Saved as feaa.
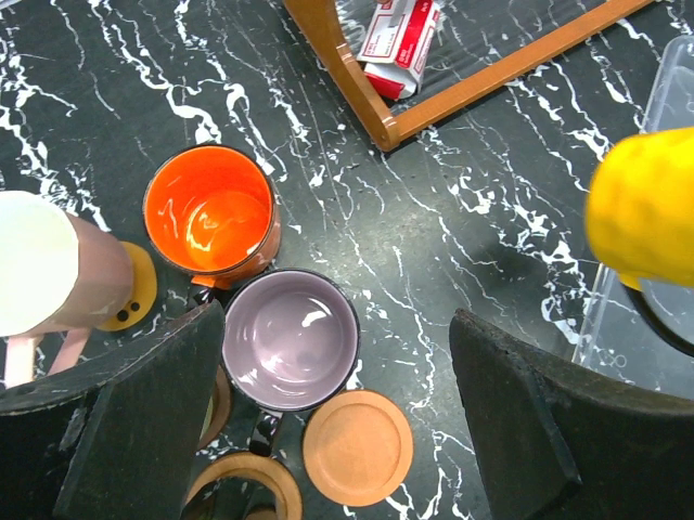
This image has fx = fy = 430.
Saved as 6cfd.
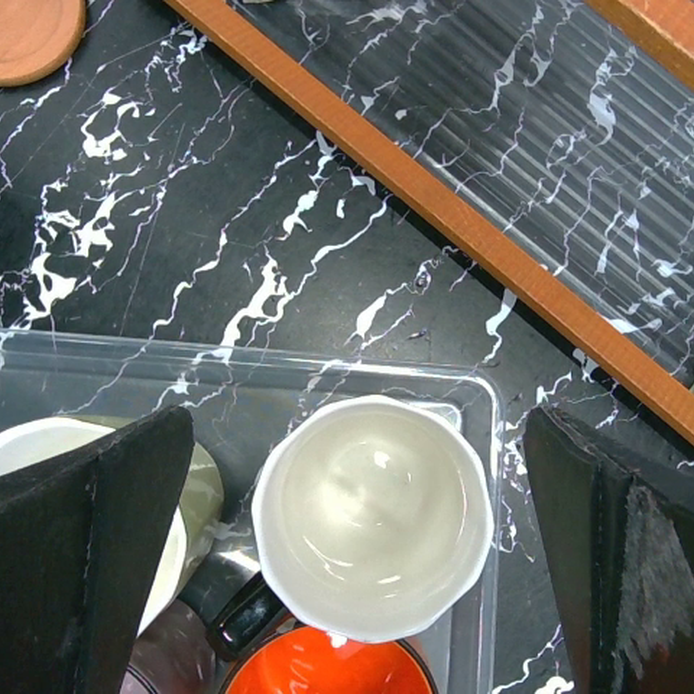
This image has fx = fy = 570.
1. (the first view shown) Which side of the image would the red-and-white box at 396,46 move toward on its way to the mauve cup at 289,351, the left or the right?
left
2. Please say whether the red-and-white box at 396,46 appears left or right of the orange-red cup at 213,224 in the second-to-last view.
right
